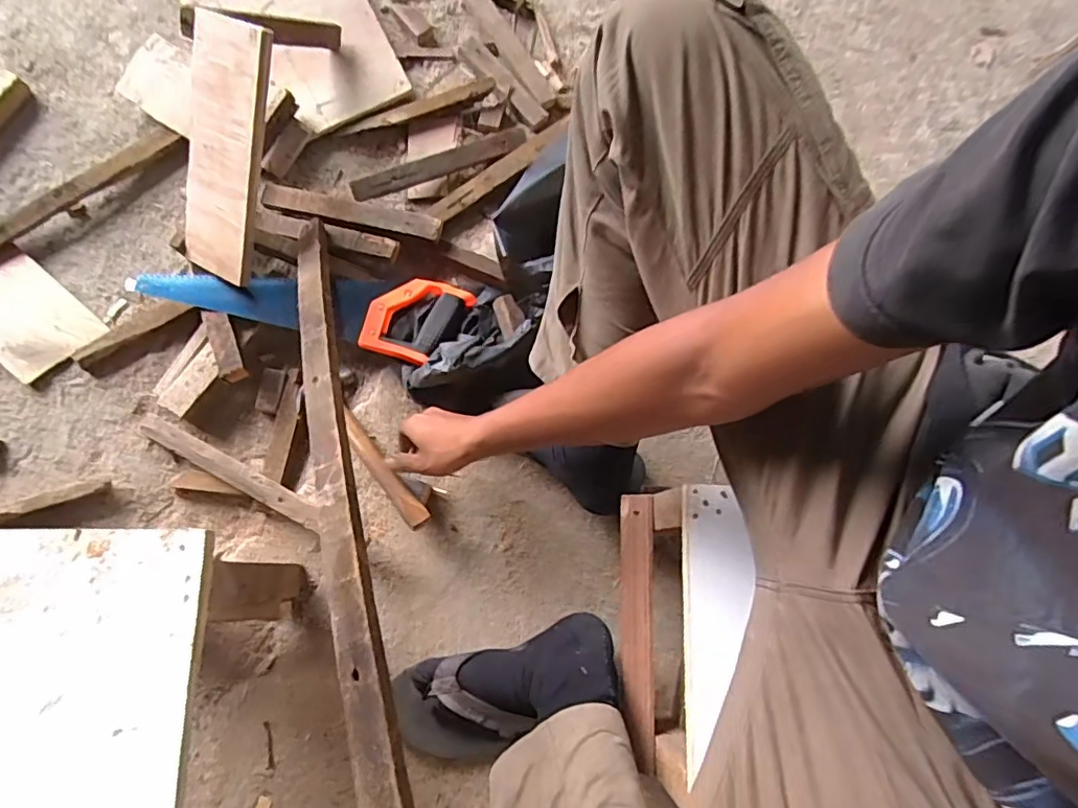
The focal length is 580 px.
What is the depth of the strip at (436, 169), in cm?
83.0
